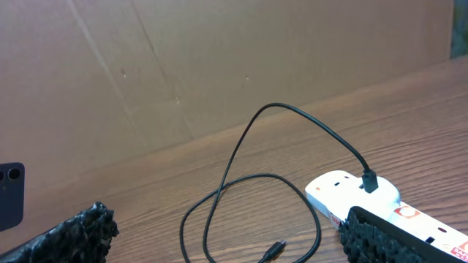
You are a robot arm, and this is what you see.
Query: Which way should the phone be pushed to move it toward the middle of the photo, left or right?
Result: Right
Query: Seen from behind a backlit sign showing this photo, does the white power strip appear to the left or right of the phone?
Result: Left
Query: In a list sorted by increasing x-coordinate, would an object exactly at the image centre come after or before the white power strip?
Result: Before
